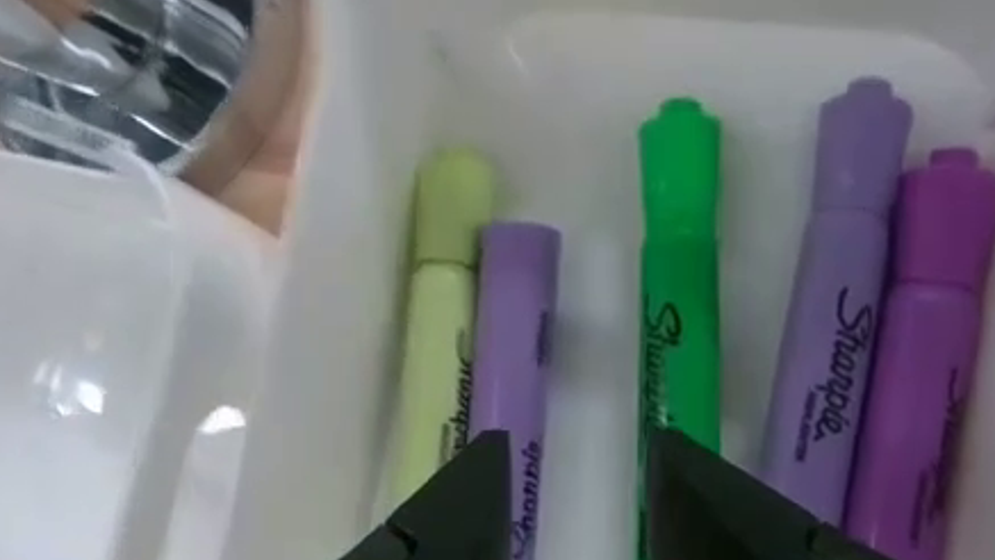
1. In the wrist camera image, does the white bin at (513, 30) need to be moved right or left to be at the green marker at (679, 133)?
right
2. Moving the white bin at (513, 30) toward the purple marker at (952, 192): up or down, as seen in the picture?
down
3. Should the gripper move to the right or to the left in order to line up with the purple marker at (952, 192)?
right
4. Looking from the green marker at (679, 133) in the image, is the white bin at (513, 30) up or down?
up
